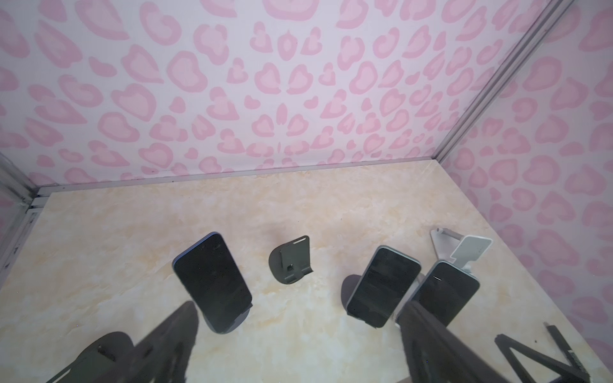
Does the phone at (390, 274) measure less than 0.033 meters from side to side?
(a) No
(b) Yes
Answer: a
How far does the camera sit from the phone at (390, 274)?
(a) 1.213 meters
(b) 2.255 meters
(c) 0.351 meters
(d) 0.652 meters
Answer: c
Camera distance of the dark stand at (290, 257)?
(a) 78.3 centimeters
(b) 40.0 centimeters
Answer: b
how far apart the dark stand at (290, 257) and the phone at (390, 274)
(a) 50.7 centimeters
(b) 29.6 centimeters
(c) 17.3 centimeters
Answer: c
